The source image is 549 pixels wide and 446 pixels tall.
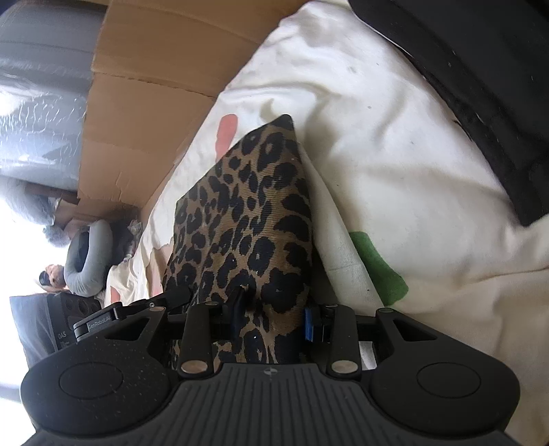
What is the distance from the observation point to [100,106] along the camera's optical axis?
31.3 centimetres

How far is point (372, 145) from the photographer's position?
0.129m

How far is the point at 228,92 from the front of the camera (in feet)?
0.961

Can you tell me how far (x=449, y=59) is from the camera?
8.0 cm

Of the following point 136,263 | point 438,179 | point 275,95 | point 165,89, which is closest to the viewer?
point 438,179

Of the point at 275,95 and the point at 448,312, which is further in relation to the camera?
the point at 275,95

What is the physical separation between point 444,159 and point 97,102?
453 mm

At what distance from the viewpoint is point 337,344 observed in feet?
0.221

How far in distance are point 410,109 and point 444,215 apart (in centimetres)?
5.8

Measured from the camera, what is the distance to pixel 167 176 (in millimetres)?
543

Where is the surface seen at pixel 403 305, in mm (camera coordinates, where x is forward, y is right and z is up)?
(108, 64, -36)

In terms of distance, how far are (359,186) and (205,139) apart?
27.2 cm

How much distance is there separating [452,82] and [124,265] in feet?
2.457

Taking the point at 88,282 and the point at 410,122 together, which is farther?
the point at 88,282

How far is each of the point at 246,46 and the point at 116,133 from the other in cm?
29.8

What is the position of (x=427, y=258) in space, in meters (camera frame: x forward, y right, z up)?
(0.101, 0.072, -0.012)

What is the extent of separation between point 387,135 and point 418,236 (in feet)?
0.185

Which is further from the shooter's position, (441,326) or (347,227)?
(347,227)

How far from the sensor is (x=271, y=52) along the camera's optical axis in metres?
0.211

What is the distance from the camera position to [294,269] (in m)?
0.117

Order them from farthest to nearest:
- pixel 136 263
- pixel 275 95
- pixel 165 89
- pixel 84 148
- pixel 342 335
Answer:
1. pixel 136 263
2. pixel 84 148
3. pixel 165 89
4. pixel 275 95
5. pixel 342 335

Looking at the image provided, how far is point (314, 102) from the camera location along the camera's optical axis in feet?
0.545

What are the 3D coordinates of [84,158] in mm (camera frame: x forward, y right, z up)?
(448, -424, 167)
